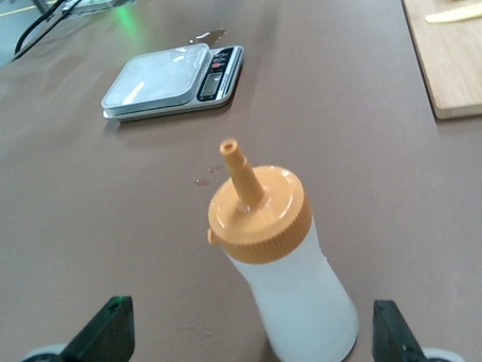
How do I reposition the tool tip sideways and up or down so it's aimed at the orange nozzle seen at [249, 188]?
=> Left by 0.6 centimetres, up by 4.0 centimetres.
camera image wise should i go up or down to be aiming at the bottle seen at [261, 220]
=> Up.
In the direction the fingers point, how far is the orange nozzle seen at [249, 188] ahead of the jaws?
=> 4.5 centimetres.
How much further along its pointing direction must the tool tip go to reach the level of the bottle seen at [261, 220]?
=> 4.2 centimetres.
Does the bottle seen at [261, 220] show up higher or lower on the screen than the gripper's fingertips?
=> Higher.
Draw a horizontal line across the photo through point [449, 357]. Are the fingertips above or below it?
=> Above.
